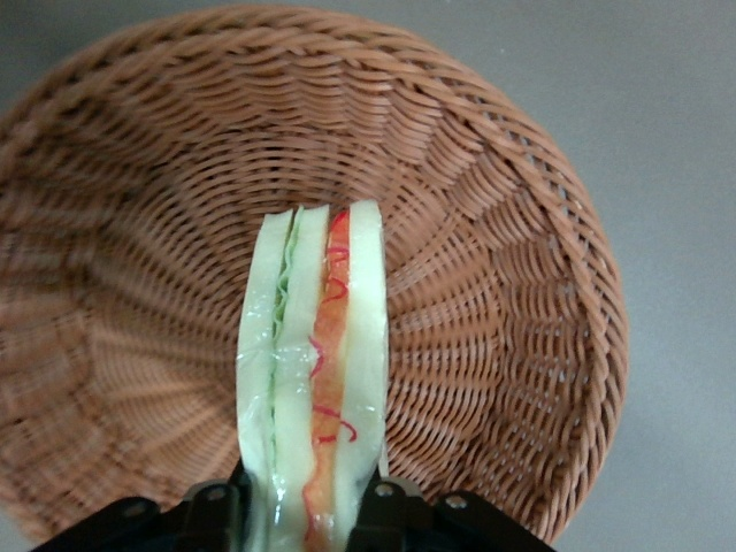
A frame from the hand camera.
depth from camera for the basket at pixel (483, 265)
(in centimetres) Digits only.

21.8

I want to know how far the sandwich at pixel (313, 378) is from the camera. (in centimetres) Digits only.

12.8

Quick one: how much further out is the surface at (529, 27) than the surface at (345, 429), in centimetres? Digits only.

8.2

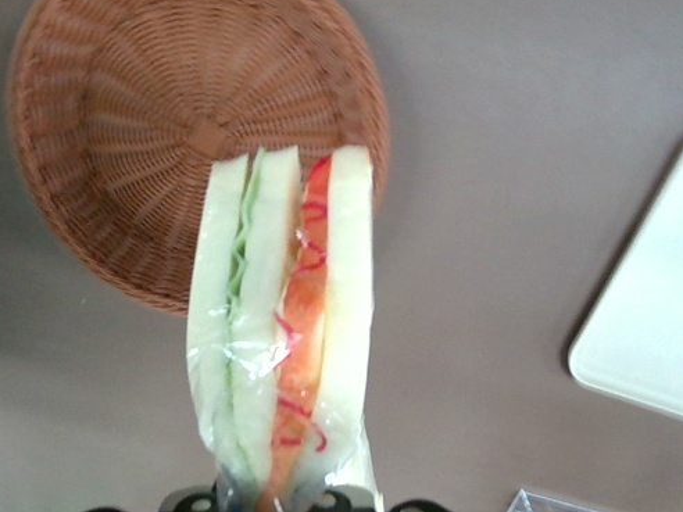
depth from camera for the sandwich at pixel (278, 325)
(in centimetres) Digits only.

12.5

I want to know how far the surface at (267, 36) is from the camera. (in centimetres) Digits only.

42.7

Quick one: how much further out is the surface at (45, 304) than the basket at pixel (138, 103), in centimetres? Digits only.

8.3

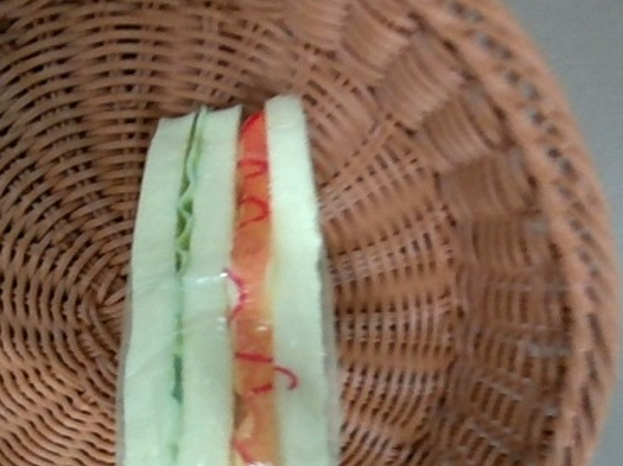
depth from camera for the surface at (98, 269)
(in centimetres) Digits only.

23.3

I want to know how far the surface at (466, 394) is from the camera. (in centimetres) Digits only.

23.7

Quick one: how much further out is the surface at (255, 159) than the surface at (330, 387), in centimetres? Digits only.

2.4

